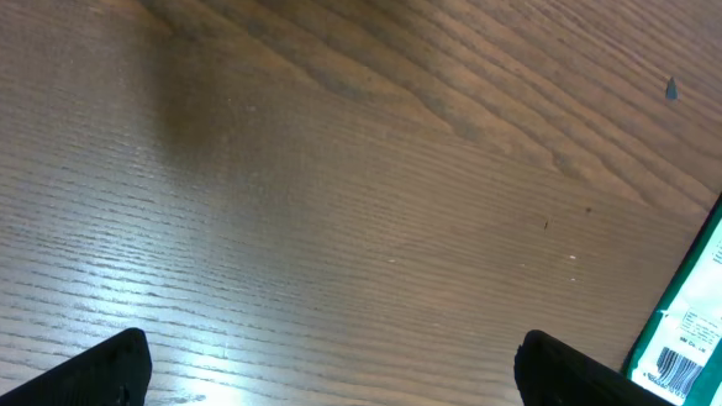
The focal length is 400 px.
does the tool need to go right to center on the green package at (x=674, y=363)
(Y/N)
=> Y
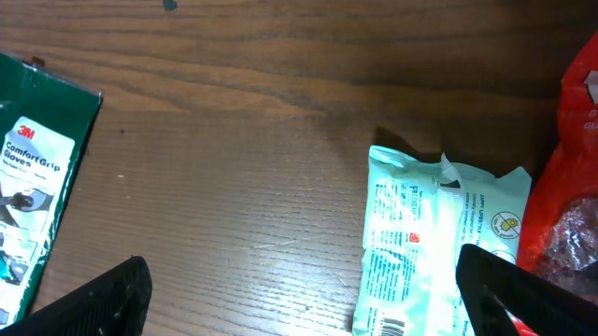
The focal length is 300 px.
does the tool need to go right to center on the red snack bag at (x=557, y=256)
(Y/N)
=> Y
